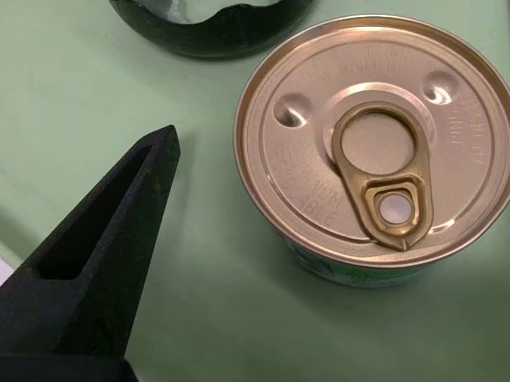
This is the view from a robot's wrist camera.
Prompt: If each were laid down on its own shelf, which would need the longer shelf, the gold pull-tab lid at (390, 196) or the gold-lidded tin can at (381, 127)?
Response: the gold-lidded tin can

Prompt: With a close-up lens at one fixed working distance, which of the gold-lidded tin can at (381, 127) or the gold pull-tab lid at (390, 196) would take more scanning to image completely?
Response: the gold-lidded tin can

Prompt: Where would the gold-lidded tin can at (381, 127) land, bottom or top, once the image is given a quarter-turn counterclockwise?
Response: top

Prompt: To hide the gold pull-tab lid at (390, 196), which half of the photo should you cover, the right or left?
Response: right

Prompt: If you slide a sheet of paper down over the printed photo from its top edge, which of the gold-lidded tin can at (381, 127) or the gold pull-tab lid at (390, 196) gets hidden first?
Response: the gold-lidded tin can

